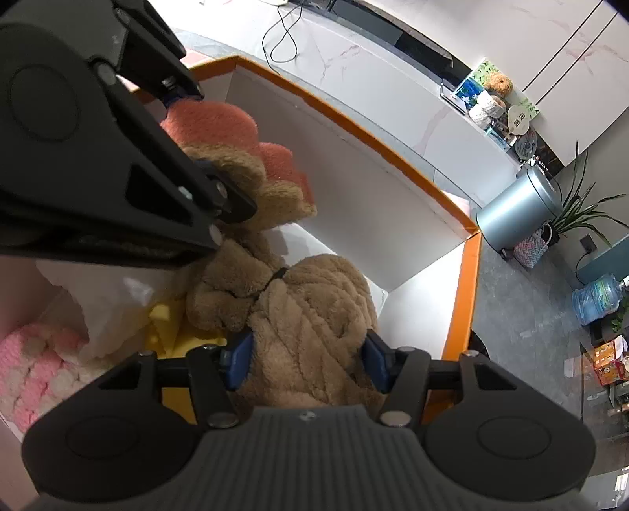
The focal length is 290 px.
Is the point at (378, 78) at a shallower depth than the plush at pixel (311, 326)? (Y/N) N
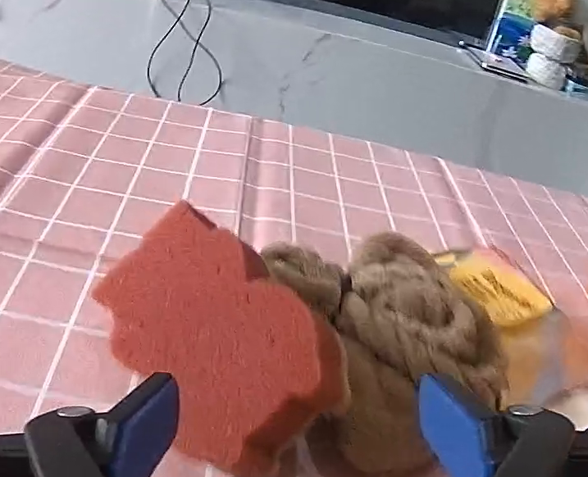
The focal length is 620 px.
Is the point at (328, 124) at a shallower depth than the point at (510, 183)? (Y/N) N
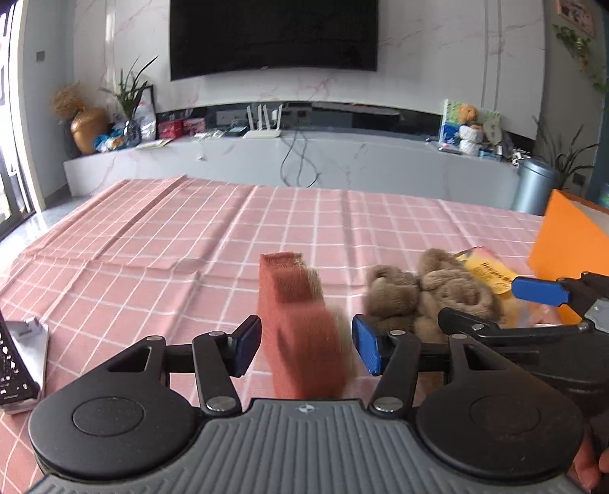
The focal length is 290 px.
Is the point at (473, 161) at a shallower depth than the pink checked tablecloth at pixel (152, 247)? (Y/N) N
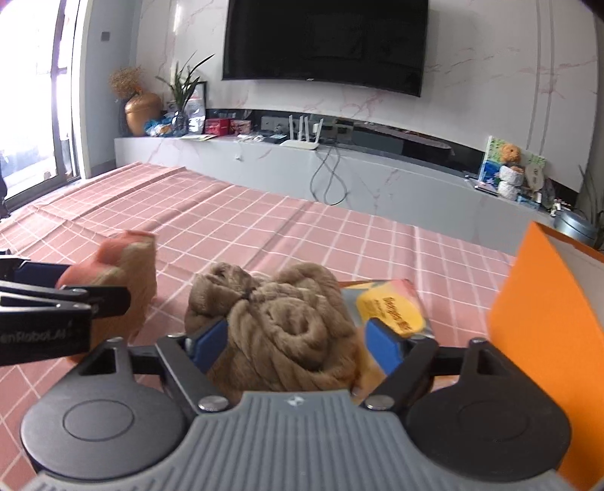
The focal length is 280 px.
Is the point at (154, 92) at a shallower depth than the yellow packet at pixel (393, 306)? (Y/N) N
